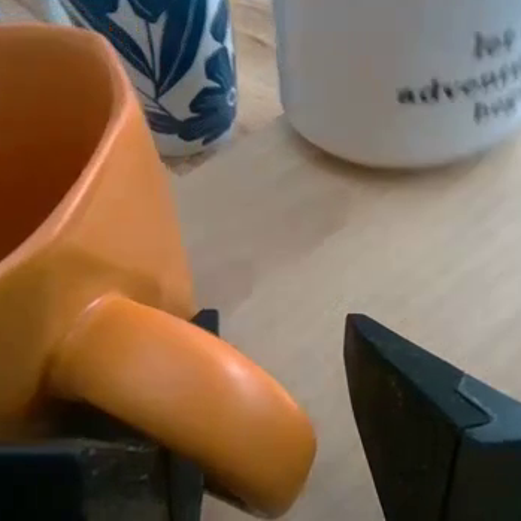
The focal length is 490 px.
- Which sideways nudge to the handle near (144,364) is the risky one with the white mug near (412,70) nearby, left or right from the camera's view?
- right
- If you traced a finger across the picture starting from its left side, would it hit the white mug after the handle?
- yes
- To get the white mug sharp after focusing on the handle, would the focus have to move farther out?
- yes
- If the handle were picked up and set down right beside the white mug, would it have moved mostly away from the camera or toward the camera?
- away from the camera
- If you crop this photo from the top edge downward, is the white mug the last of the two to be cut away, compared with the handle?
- no
